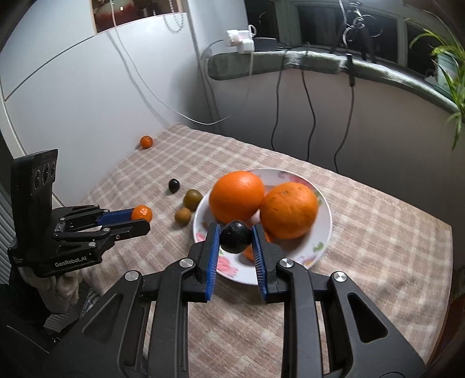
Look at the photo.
Suppose you skip the brownish round fruit at 183,215 except when it is nearer the camera than the smaller orange at 141,211. Do you skip the brownish round fruit at 183,215?
[A] yes [B] no
[A]
Moving a pointer leftward across the image, is the dark round fruit at 236,234 reached after the smaller orange at 141,211?
[A] yes [B] no
[B]
If the robot kept only the left half of the image, would the smaller orange at 141,211 still be visible?
[A] no [B] yes
[B]
